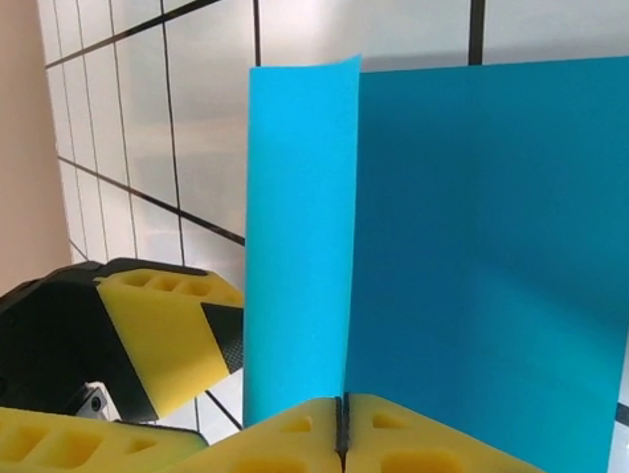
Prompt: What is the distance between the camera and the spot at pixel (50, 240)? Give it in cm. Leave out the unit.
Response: 66.0

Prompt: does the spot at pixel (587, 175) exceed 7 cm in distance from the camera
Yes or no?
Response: Yes.

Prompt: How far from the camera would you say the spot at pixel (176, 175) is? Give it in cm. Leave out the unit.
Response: 28.4

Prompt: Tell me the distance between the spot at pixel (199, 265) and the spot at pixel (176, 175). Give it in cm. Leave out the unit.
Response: 5.1

